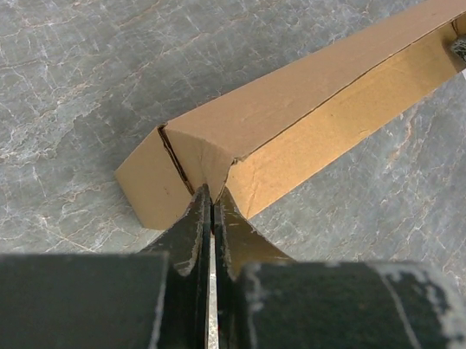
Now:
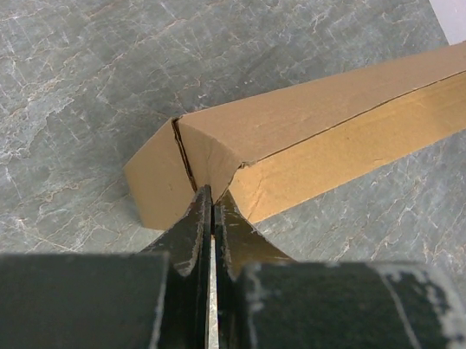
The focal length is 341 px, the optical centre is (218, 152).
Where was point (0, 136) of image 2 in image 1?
[29, 136]
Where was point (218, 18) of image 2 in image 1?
[240, 33]
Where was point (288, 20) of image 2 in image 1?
[307, 38]
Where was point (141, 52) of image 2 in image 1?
[166, 62]
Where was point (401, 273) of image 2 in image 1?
on the gripper
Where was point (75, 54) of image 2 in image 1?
[104, 61]
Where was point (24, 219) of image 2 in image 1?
[47, 217]
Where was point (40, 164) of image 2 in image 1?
[65, 164]
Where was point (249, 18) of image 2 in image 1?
[270, 35]
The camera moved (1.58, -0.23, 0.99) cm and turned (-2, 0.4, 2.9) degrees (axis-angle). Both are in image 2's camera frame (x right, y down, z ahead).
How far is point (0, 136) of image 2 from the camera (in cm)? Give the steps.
In image 1: (29, 136)
Lens distortion: small
Corrected for the turn = (29, 136) rotated by (2, -0.4, -2.9) degrees = (25, 134)
Disparity in x = 25 - 0 = 25 px
Pixels from centre = 25 - 218 = -193 px
Depth = (focal length · move right - pixels from centre · move ahead) / disparity = (341 · 1.58 - (-193) · 0.99) / 25 = (538.78 - (-191.07)) / 25 = 729.85 / 25 = 29.2 cm
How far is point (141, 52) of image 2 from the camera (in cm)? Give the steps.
In image 1: (166, 62)
Lens distortion: small
Corrected for the turn = (166, 62) rotated by (2, -0.4, -2.9) degrees = (158, 52)
Disparity in x = 158 - 141 = 17 px
Pixels from centre = 158 - 218 = -60 px
Depth = (focal length · move right - pixels from centre · move ahead) / disparity = (341 · 1.58 - (-60) · 0.99) / 17 = (538.78 - (-59.4)) / 17 = 598.18 / 17 = 35.2 cm
